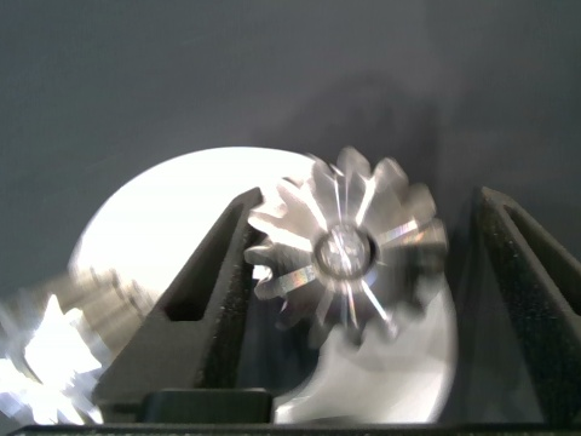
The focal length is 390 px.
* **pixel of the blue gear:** no blue gear in this image
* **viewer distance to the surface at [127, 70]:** 12.8 cm
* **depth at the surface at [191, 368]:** 7.0 cm
